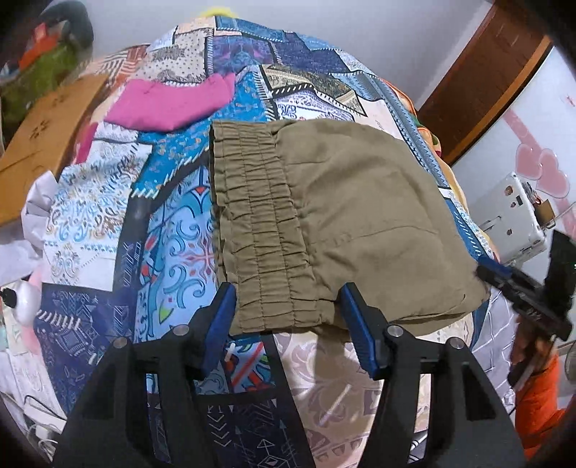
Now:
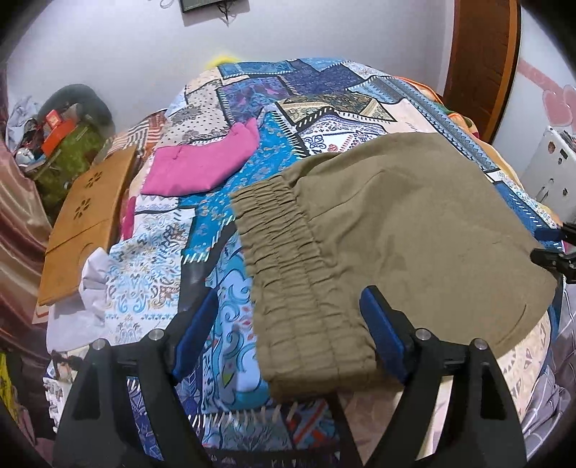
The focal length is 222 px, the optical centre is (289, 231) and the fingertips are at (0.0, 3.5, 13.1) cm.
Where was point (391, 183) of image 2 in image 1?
[358, 162]
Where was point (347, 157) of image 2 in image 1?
[324, 126]
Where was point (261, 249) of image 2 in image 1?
[233, 178]
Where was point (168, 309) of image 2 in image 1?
[108, 240]
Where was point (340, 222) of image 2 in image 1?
[312, 175]
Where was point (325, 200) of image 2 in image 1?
[302, 153]
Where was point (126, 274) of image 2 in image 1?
[72, 200]
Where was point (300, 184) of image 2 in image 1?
[281, 134]
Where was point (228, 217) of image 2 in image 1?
[187, 157]
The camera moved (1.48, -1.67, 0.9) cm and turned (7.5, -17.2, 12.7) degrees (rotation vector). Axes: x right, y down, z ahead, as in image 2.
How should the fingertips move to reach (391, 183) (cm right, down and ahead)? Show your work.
In image 1: (358, 162)
Lens distortion: too large to triangulate
Depth by eye ≈ 16.8 cm
Right of the camera ≈ 8.5 cm
Down from the camera ≈ -4.0 cm
Offset = (right, down, depth) - fingertips = (8.5, -4.0, 16.8) - (0.0, 3.5, 13.1) = (8.5, -7.5, 3.7) cm
Between the fingers? no
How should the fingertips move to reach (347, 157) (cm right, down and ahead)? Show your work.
In image 1: (324, 126)
Lens distortion: too large to triangulate
Depth by eye ≈ 21.7 cm
Right of the camera ≈ 6.1 cm
Down from the camera ≈ -7.8 cm
Offset = (right, down, depth) - fingertips = (6.1, -7.8, 21.7) - (0.0, 3.5, 13.1) = (6.1, -11.3, 8.6) cm
Between the fingers? no
